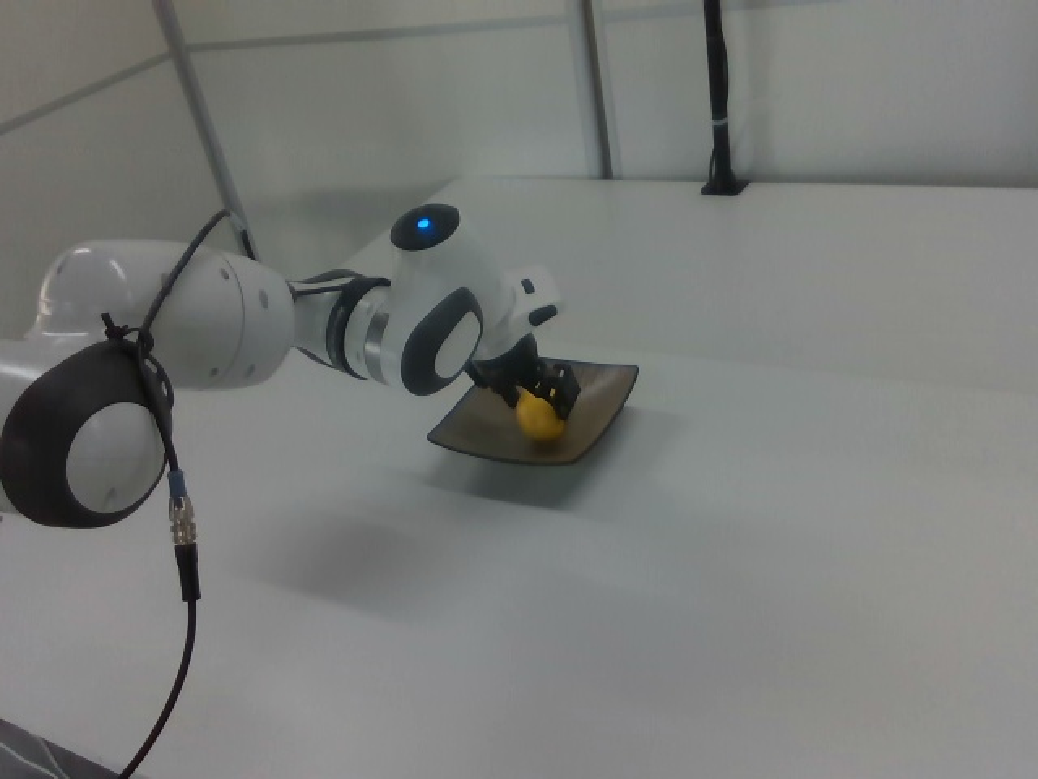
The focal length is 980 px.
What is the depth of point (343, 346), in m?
0.953
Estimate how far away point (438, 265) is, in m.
0.921
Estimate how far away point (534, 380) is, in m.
1.121
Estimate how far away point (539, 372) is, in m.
1.113
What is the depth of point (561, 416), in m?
1.181
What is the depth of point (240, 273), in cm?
72.4
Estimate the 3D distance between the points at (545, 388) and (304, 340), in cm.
30.7
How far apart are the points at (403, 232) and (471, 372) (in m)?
0.279
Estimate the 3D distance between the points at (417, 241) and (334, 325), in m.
0.119
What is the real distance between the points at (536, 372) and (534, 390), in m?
0.032
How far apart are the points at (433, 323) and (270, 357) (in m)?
0.207
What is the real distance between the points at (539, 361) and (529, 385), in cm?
3.5
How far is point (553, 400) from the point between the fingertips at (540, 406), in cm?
6.9
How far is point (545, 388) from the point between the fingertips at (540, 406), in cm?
7.6
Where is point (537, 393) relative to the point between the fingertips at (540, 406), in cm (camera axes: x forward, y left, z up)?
-7.9, 0.6, 1.6
